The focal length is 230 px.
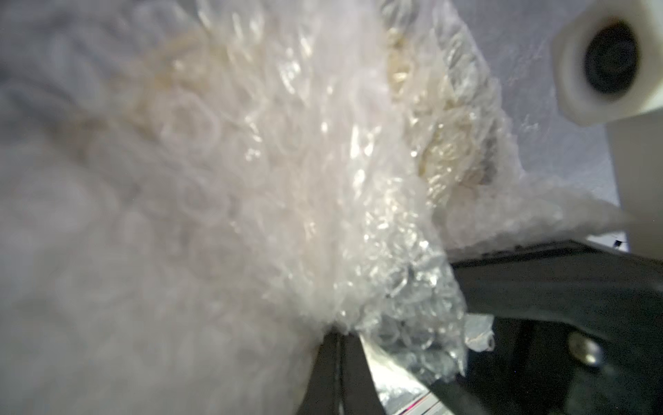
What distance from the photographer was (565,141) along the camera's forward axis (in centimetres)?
16.2

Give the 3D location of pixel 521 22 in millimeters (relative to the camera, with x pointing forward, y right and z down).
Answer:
(100, 82, -73)

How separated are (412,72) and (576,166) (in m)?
0.213

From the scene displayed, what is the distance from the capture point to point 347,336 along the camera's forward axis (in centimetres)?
8.2

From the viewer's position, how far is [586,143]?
0.182 m

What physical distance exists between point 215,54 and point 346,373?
8.6 cm

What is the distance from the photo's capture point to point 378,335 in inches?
3.00

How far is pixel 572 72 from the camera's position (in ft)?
0.238

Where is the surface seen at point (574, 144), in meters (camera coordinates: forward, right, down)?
(0.173, 0.182, -0.042)

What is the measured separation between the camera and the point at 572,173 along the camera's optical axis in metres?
0.190

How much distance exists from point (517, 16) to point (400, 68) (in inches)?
3.01

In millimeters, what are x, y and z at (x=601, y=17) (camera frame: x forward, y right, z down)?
(62, 73, -47)

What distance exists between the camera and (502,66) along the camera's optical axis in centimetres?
10.3

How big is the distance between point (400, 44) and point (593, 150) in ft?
0.796

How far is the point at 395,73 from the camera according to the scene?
6.5 centimetres

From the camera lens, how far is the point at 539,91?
0.410 ft

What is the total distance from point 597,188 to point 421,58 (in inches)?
12.00
